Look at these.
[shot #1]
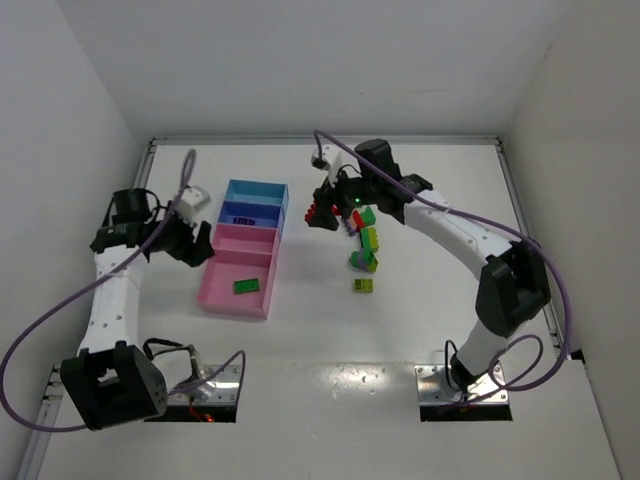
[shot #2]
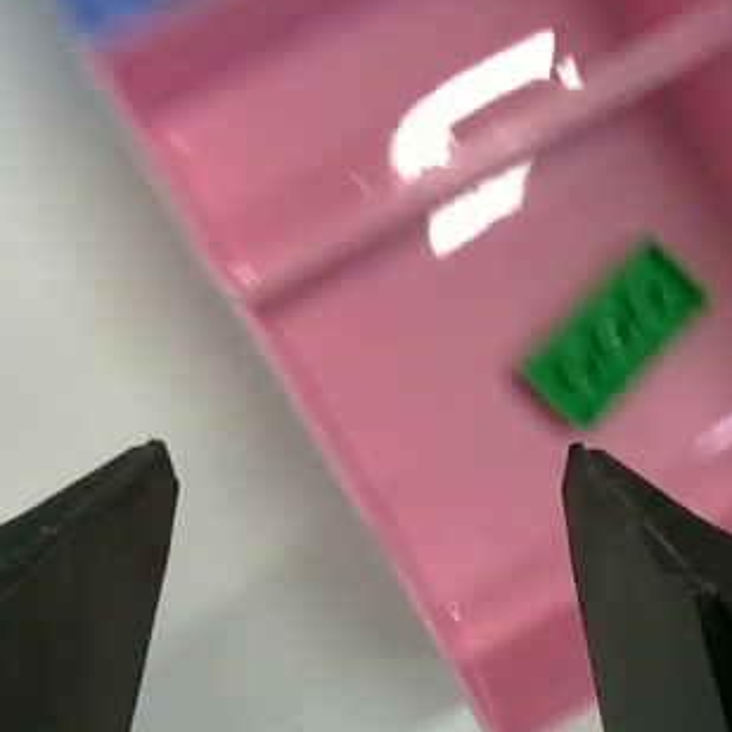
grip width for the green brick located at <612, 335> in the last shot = 1.3 inches
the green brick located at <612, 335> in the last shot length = 2.5 inches
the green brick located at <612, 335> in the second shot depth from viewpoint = 12.3 inches
